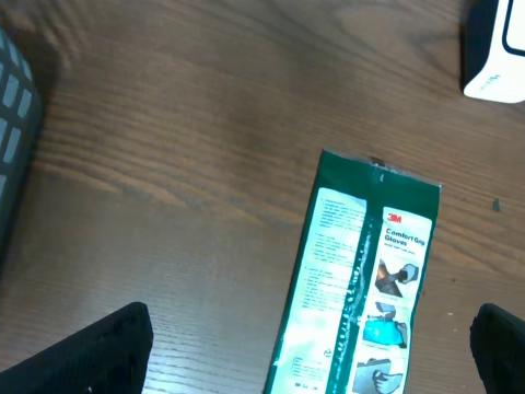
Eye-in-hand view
gripper has to go right for the pale green packet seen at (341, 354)? Yes
As viewed from the wrist camera, by how much is the pale green packet above or below the gripper's line in centimeters? Reply in plain English. In the wrist view, the vertical jog that puts the tool tip in line with the pale green packet is 21.1 centimeters down.
how far forward must the claw go to be level with the pale green packet
Measure in centimeters. Reply in plain English. In the gripper's forward direction, the gap from the tips to the pale green packet measures 16.7 centimeters.
